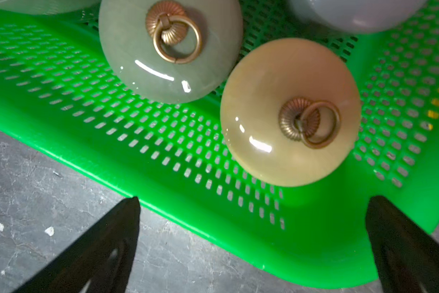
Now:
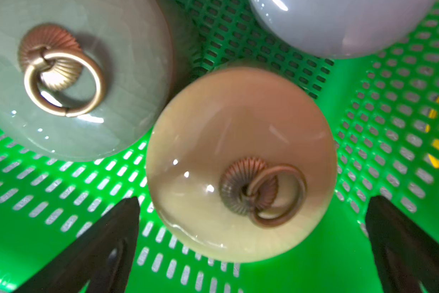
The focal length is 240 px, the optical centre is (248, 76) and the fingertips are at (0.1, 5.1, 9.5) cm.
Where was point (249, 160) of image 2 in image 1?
[300, 99]
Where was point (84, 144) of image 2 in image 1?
[180, 87]
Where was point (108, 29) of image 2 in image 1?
[205, 5]
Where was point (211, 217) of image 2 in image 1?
[270, 141]
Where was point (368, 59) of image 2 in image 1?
[381, 44]
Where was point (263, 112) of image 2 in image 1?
[309, 66]
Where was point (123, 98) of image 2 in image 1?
[211, 54]
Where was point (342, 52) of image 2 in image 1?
[365, 28]
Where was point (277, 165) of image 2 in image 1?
[320, 101]
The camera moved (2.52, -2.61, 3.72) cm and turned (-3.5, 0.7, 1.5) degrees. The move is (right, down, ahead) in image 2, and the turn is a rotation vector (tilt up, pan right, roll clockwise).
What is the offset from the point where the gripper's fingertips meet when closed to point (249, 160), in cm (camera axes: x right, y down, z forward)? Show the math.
Same point in image 1: (300, 99)
Lens distortion: small
Corrected for the turn = (300, 99) rotated by (3.5, -0.7, -1.5) degrees = (297, 83)
Disparity in y = 83 − 160 = -77 px
Pixels from centre = 83 − 76 = 7 px
Depth = (focal length × move down − pixels from centre × move ahead) / disparity = (240 × (-2.61) − 7 × 3.72) / (-77) = (-626.4 − 26.04) / (-77) = -652.44 / (-77) = 8.5 cm
Right of the camera ≈ 0.0 cm
Down from the camera ≈ 2.8 cm
Offset = (right, down, depth) − fingertips = (0.0, 2.8, 8.5) − (0.1, 5.1, 9.5) = (-0.1, -2.3, -1.0) cm
Between the fingers? no
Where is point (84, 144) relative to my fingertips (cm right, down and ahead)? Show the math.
Same point in image 1: (180, 87)
Lens distortion: small
Corrected for the turn = (180, 87) rotated by (3.5, -0.7, -1.5) degrees = (177, 74)
Disparity in x = 177 − 84 = 93 px
Pixels from centre = 177 − 248 = -71 px
Depth = (focal length × move right − pixels from centre × move ahead) / disparity = (240 × 2.52 − (-71) × 3.72) / 93 = (604.8 − (-264.12)) / 93 = 868.92 / 93 = 9.3 cm
Right of the camera = (x − centre x) × depth / focal length = (84 − 248) × 9.3 / 240 = -6.4 cm
Down from the camera = (y − centre y) × depth / focal length = (144 − 76) × 9.3 / 240 = 2.6 cm
Offset = (right, down, depth) − fingertips = (-6.4, 2.6, 9.3) − (0.1, 5.1, 9.5) = (-6.5, -2.5, -0.2) cm
Between the fingers? no
